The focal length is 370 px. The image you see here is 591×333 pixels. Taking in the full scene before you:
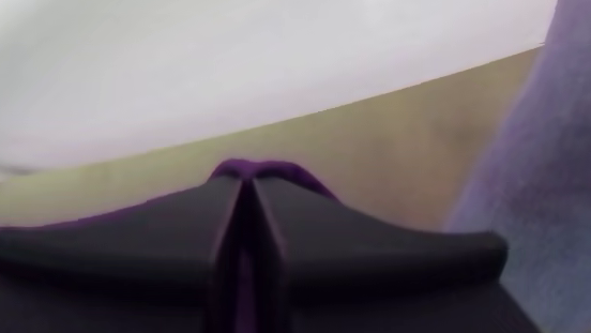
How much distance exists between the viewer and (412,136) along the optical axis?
0.678ft

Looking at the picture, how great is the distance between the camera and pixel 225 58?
0.311 m

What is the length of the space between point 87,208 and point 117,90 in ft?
0.417

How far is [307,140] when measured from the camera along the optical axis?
9.18 inches

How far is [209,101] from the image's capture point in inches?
14.57

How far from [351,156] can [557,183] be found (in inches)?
5.21

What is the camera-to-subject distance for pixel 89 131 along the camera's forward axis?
1.362ft

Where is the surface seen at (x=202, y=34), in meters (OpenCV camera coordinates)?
(-0.075, -0.106, 0.279)

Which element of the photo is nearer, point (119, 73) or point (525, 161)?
point (525, 161)

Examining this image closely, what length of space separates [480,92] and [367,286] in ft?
0.621

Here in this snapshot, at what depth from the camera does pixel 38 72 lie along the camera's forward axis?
0.294 meters

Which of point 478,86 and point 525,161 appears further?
point 478,86

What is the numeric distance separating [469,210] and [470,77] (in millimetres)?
112

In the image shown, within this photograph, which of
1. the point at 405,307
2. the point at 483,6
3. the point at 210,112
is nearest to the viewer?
the point at 405,307

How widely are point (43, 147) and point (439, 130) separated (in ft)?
1.693

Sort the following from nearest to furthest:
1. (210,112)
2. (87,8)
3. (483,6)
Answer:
(87,8) → (483,6) → (210,112)

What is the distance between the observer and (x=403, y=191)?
201mm

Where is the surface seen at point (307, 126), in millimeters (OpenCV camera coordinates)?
(8, -25, 237)

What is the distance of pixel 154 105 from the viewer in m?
0.372

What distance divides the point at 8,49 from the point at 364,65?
0.342m

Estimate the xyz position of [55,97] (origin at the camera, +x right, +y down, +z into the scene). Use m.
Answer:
(-0.267, -0.065, 0.343)

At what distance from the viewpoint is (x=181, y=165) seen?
0.270 meters

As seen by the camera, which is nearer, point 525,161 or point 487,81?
point 525,161
